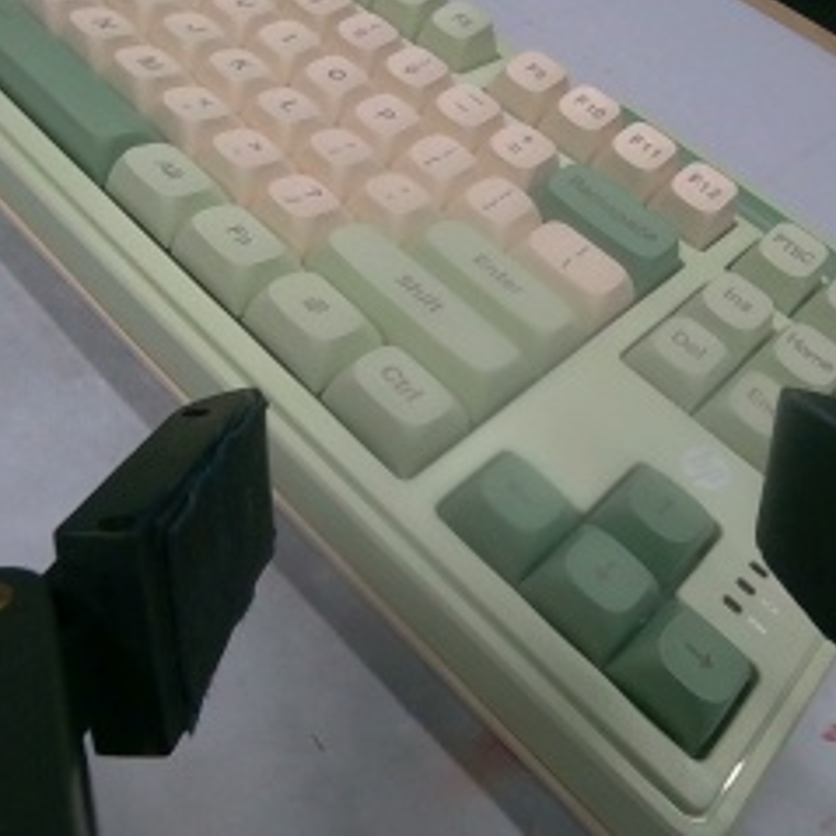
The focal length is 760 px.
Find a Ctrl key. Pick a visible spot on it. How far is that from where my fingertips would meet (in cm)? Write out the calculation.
Where the fingertips would meet: pixel (516, 460), depth ≈ 11.2 cm
Ctrl key: pixel (390, 400), depth ≈ 13.5 cm
Ahead = object depth − fingertip depth = 13.5 − 11.2 = 2.3 cm
Right of the fingertips ≈ -2.1 cm
Down from the fingertips ≈ -0.9 cm
Total distance = √(ahead² + right² + down²) = √(2.3² + (-2.1)² + (-0.9)²) = 3.2 cm
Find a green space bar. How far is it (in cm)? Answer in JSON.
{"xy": [75, 106], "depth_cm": 16.4}
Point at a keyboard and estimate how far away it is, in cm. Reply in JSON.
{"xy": [390, 232], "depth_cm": 16.5}
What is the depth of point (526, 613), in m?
0.123
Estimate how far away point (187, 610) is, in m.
0.073
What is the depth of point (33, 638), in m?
0.062
